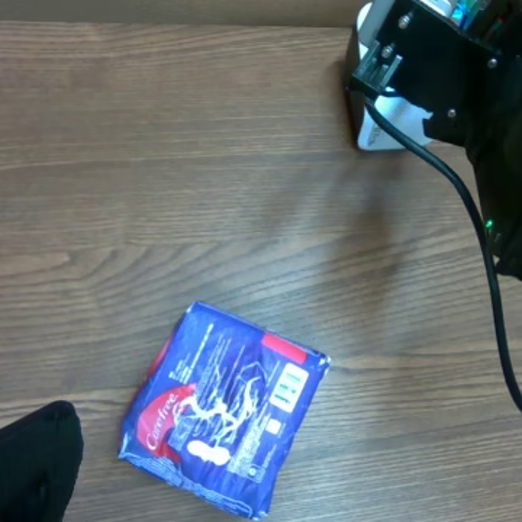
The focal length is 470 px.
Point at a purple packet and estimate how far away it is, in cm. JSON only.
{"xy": [216, 415], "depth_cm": 33.9}
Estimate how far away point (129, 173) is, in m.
0.447
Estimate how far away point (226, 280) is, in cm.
43.3
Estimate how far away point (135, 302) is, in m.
0.413
